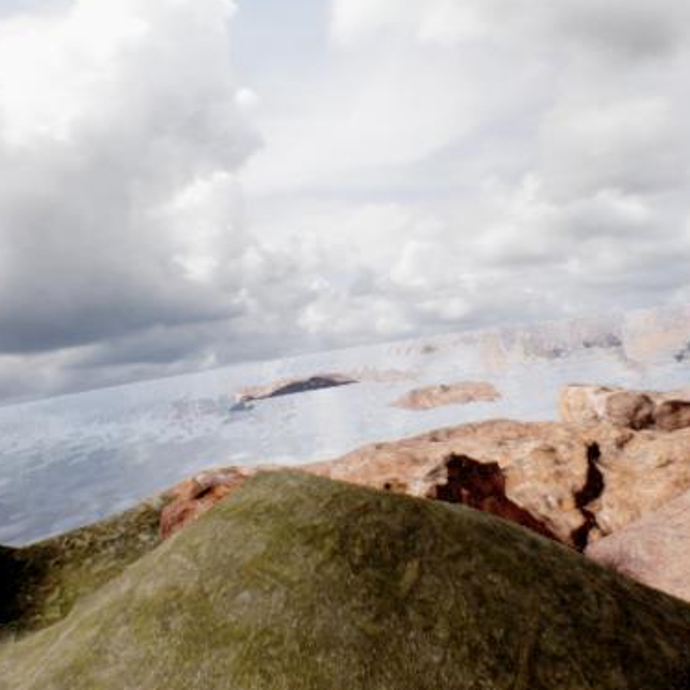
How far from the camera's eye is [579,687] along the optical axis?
12.2m

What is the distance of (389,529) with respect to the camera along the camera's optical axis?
49.1ft

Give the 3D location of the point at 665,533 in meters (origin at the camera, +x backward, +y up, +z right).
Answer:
(-39.26, -12.02, 20.38)

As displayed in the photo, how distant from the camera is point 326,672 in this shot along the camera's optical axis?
11372 millimetres

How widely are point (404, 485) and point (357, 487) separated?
1343cm

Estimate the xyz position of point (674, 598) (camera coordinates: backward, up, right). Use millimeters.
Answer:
(-18684, -7628, 9905)

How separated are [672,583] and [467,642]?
91.3 ft

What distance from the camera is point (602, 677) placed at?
12.6m

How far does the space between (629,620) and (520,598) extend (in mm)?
3175

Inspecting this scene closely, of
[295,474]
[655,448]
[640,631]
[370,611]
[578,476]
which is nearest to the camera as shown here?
[370,611]

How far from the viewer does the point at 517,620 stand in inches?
526

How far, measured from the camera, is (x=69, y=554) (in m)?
31.8

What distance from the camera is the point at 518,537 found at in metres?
17.5

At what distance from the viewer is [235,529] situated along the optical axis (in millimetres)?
15260

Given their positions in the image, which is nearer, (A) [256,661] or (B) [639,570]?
(A) [256,661]

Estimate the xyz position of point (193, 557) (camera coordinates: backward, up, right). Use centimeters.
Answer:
(-1472, -518, -371)

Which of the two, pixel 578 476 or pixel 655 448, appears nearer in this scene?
pixel 578 476

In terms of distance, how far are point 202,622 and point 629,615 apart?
10.3m

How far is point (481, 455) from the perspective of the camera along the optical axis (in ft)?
202

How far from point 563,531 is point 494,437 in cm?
3850

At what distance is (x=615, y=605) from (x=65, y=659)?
13.2 m

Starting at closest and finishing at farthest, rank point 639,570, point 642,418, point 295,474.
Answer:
1. point 295,474
2. point 639,570
3. point 642,418
